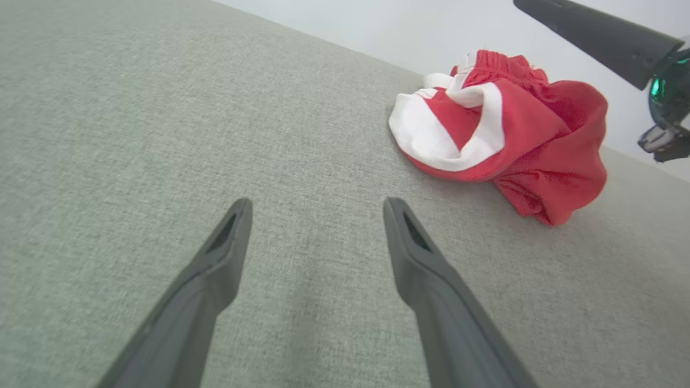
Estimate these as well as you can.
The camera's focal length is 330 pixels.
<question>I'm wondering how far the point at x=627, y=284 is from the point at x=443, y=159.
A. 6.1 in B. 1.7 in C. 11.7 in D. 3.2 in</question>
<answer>A</answer>
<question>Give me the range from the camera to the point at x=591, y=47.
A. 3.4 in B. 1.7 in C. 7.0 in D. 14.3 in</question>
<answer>C</answer>
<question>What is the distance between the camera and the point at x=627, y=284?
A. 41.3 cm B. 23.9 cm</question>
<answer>B</answer>
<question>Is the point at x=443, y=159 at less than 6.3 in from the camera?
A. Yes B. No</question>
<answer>B</answer>
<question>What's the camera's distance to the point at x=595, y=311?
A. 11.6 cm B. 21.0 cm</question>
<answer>B</answer>
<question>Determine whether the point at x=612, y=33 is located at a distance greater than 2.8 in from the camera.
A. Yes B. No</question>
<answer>A</answer>
